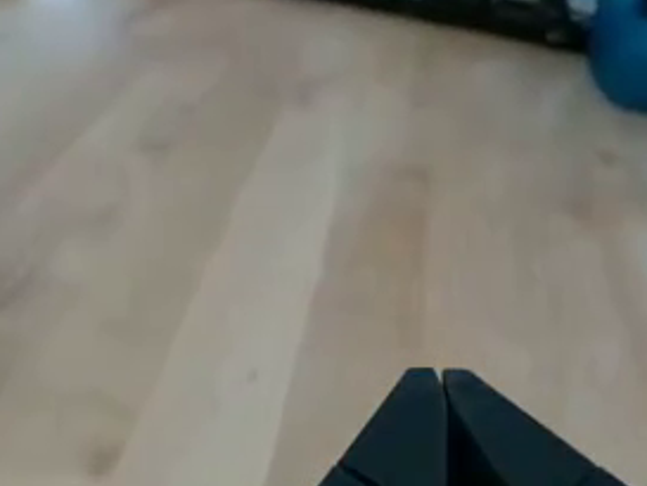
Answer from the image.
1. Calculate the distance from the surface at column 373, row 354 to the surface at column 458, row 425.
In the real scene, the surface at column 373, row 354 and the surface at column 458, row 425 are separated by 217 millimetres, point to point.
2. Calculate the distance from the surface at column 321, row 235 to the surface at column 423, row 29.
In the real scene, the surface at column 321, row 235 and the surface at column 423, row 29 are separated by 356 millimetres, point to point.
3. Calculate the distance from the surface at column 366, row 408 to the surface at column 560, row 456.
In the real scene, the surface at column 366, row 408 and the surface at column 560, row 456 are separated by 205 millimetres, point to point.
